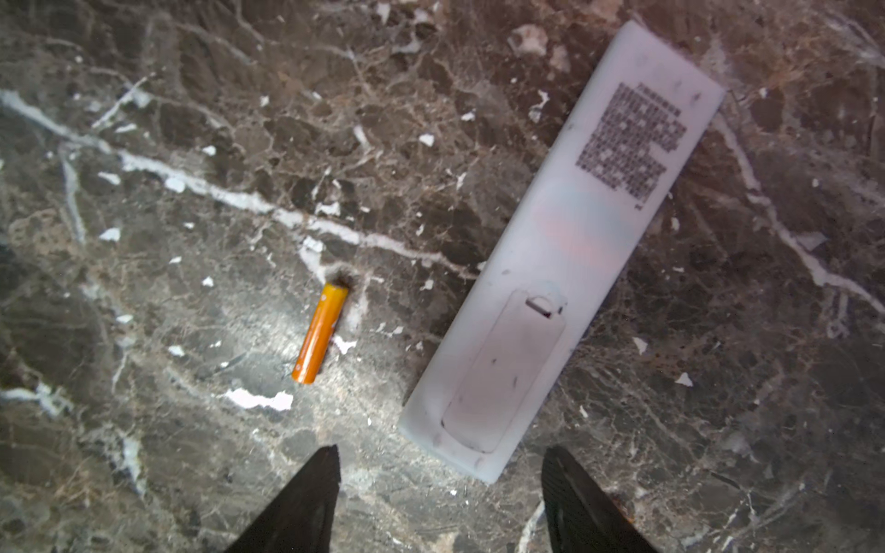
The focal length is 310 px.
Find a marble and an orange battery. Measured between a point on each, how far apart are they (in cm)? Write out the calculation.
Marble: at (216, 127), depth ≈ 13.4 cm
Orange battery: at (333, 296), depth ≈ 13.2 cm
Gap across the image ≈ 8.5 cm
Depth gap = 13.4 - 13.2 = 0.2 cm
Total distance = sqrt(gap across the image^2 + depth gap^2) = sqrt(8.5^2 + 0.2^2) = 8.5 cm
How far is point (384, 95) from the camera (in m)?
0.134
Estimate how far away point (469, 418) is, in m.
0.125
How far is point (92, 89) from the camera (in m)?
0.131
